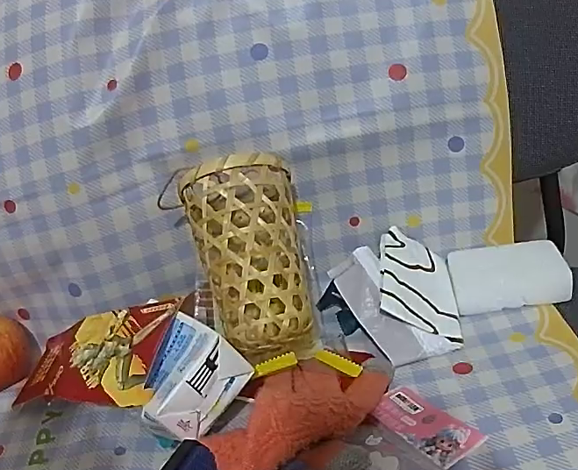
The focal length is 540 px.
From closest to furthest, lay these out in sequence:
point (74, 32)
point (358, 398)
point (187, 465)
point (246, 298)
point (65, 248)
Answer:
point (187, 465), point (358, 398), point (246, 298), point (74, 32), point (65, 248)

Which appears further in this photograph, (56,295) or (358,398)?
(56,295)

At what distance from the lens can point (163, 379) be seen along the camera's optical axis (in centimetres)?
32.7

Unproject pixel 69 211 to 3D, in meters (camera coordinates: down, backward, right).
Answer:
(-0.024, -0.445, -0.193)

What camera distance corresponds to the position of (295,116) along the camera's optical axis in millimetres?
453

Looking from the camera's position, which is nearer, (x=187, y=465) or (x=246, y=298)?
(x=187, y=465)

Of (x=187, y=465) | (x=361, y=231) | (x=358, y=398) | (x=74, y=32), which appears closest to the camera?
(x=187, y=465)

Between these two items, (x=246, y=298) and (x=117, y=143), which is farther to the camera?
(x=117, y=143)

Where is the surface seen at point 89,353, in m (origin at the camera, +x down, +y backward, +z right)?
(0.084, -0.387, -0.156)

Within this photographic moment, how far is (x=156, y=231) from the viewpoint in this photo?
476 millimetres

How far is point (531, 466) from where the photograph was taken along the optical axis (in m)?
0.284

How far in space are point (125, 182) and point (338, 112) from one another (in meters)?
0.191

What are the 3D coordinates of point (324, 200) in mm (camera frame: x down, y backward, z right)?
(-31, -484, 31)

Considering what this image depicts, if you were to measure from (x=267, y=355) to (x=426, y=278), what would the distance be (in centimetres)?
16.1

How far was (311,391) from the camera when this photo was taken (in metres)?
0.328

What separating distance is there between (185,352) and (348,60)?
0.271 metres

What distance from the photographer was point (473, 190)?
0.479m

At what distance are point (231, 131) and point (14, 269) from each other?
0.798 feet

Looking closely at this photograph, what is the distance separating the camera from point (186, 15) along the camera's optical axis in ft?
1.408

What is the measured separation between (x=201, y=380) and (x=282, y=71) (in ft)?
0.855

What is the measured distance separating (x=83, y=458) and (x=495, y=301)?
354 mm

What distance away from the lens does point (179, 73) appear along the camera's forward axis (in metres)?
0.438

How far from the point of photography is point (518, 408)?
32.9cm
